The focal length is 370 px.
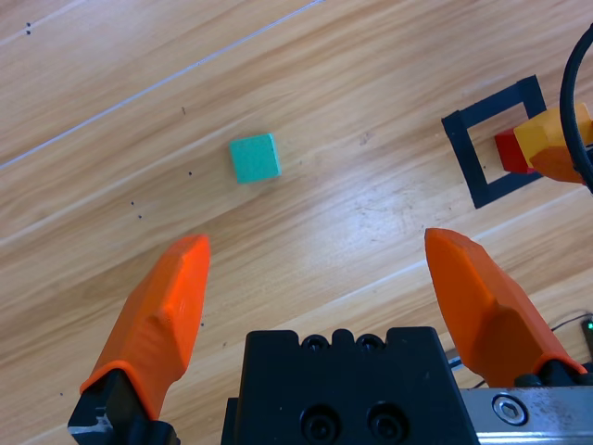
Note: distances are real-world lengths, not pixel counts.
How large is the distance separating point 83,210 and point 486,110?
1.409 ft

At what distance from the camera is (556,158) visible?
0.281 meters

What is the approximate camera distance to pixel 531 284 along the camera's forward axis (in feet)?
1.320

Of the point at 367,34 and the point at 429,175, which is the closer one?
the point at 367,34

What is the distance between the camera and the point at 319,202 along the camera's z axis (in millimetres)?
383

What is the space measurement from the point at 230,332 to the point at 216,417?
111 mm

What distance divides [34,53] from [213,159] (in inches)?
7.86

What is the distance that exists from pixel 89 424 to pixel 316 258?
1.083 ft

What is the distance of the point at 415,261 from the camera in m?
0.396

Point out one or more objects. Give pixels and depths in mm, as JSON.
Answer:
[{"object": "tape square", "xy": [491, 139], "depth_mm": 372}, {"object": "green cube", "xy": [255, 158], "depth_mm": 333}]

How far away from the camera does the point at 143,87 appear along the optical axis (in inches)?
14.15

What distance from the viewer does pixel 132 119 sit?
14.37 inches

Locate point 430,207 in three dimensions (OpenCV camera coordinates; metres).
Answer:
(0.142, -0.019, 0.385)

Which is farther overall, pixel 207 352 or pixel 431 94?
pixel 207 352

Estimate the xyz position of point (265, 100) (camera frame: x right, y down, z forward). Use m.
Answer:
(-0.030, -0.124, 0.363)

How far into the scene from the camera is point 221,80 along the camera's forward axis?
0.359 meters

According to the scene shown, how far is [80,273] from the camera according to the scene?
394 millimetres
